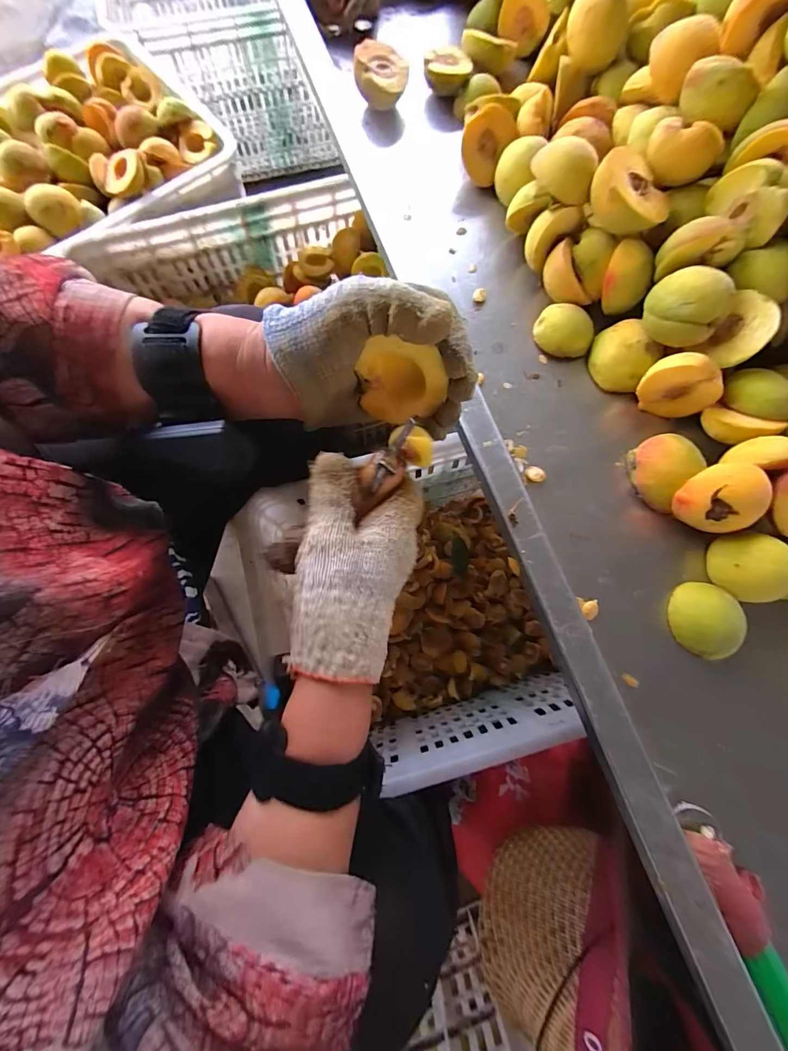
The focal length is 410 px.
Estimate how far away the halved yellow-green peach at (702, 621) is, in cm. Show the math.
Edges: (666, 620), (746, 620)
Real size ≈ 6.5 cm
Size in the image = 746 − 666 = 80 px
Depth = focal length × real size ÷ size in the image = 410 × 6.5 ÷ 80 = 33.3 cm
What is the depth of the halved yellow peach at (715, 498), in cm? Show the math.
Edges: (672, 498), (772, 498)
Real size ≈ 7.9 cm
Size in the image = 772 − 672 = 100 px
Depth = focal length × real size ÷ size in the image = 410 × 7.9 ÷ 100 = 32.4 cm
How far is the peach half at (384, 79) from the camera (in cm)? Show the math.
Edges: (379, 41), (379, 112)
Real size ≈ 7.9 cm
Size in the image = 112 − 41 = 71 px
Depth = focal length × real size ÷ size in the image = 410 × 7.9 ÷ 71 = 45.6 cm
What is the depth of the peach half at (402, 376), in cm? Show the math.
Edges: (357, 381), (448, 381)
Real size ≈ 5.5 cm
Size in the image = 448 − 357 = 91 px
Depth = focal length × real size ÷ size in the image = 410 × 5.5 ÷ 91 = 24.8 cm
